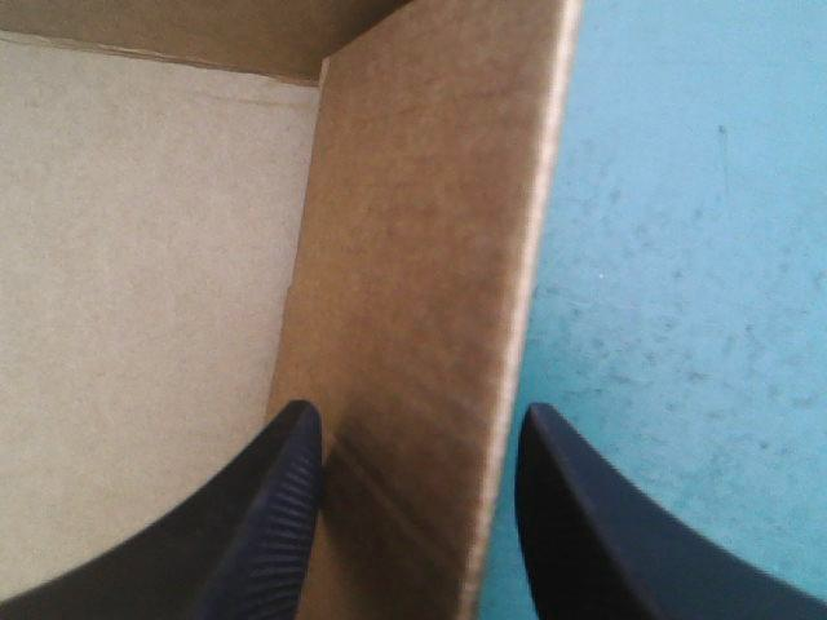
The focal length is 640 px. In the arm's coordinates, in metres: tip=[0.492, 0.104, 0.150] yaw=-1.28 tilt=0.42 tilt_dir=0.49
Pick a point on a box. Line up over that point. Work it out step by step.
Box: pixel (147, 283)
Spot straight below the gripper: (418, 447)
Error right in the image ≈ -0.088 m
Error up in the image ≈ 0.033 m
Image right, in the arm's axes = (cos(yaw), sin(yaw)) = (cos(-1.28), sin(-1.28)) = (0.287, -0.958)
Image up, in the arm's axes = (-sin(yaw), cos(yaw)) = (0.958, 0.287)
Move = error right * image right + error up * image up = -0.088 * (0.287, -0.958) + 0.033 * (0.958, 0.287) = (0.006, 0.094) m
New position = tip + move = (0.492, 0.104) + (0.006, 0.094) = (0.498, 0.198) m
Length of the move = sqrt(0.006^2 + 0.094^2) = 0.094 m
Lined up before moving (within 0.02 m)? 0.094 >= 0.02, so no
